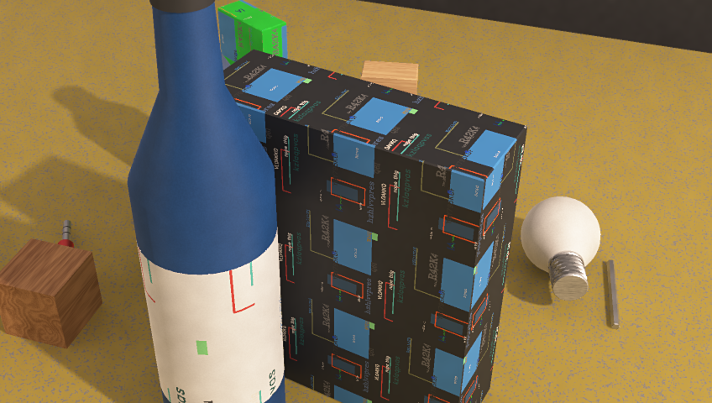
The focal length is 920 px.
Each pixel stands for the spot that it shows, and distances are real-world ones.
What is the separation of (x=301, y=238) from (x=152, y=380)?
163mm

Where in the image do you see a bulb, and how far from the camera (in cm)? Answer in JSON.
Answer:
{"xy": [562, 243], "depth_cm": 66.4}

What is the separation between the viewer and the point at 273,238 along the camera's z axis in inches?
19.43

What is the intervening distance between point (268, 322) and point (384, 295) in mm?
67

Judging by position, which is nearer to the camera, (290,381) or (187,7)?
(187,7)

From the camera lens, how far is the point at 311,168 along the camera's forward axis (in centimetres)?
50.1

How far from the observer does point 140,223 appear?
46.8 centimetres

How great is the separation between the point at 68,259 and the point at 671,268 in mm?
449

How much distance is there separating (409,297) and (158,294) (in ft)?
0.451

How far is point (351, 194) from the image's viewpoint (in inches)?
19.53

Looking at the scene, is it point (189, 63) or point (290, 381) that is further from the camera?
point (290, 381)

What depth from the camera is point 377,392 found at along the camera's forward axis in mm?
574

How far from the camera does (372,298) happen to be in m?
0.531

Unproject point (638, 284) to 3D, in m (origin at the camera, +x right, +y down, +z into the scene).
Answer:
(0.214, 0.063, 0.696)

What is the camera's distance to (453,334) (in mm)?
513

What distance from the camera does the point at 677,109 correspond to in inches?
35.70

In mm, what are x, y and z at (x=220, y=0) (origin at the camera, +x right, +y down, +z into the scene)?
(-162, -240, 1101)

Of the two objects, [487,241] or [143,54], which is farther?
[143,54]
